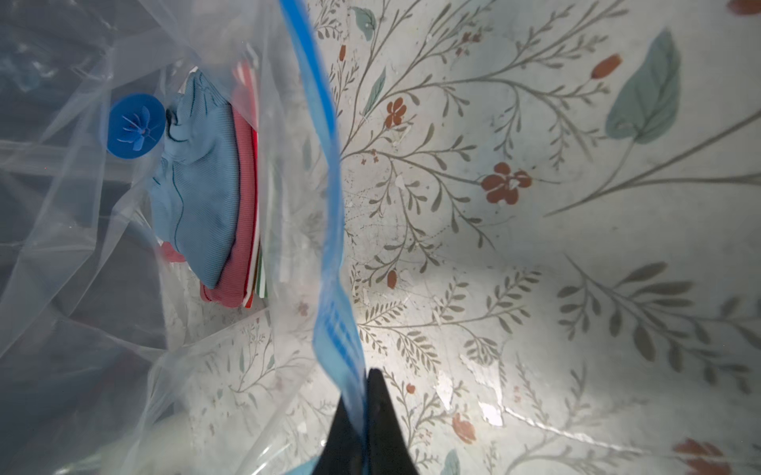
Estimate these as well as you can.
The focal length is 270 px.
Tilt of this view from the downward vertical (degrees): 40
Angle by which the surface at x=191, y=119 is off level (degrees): 8
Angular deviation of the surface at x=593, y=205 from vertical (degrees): 90
